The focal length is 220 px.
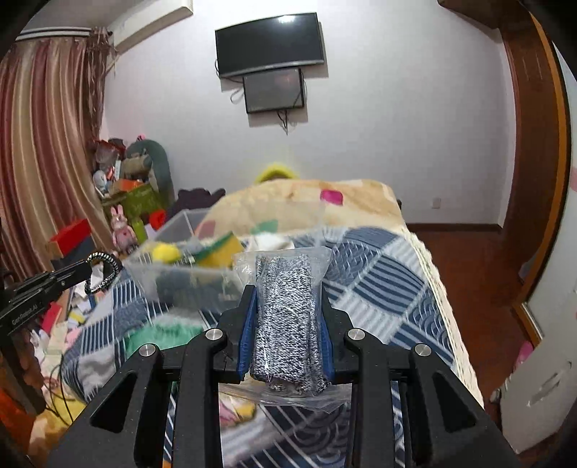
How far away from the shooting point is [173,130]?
1.51 metres

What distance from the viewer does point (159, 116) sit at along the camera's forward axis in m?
1.46

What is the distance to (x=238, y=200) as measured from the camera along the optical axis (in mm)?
846

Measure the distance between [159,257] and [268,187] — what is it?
2.099ft

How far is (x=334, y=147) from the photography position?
144.8cm

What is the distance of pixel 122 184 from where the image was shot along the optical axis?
128.2 cm

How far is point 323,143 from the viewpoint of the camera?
1449 mm

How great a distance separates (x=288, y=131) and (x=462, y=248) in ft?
5.45

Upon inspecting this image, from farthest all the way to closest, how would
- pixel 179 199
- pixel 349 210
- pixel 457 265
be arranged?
1. pixel 457 265
2. pixel 179 199
3. pixel 349 210

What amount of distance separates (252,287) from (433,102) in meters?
1.84

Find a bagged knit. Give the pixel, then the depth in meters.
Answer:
(287, 317), 0.106 meters

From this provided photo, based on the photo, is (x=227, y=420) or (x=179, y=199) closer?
(x=227, y=420)

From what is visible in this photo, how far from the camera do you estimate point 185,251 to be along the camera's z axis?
1.235 feet

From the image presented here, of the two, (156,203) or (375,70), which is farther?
(156,203)

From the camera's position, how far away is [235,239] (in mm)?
265

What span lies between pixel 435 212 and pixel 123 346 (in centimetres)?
203.8

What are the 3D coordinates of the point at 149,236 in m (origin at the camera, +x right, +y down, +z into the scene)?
(-0.712, -0.014, 1.049)

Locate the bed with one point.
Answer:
(379, 274)

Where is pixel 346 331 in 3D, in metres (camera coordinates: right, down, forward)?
(0.026, 0.038, 0.083)
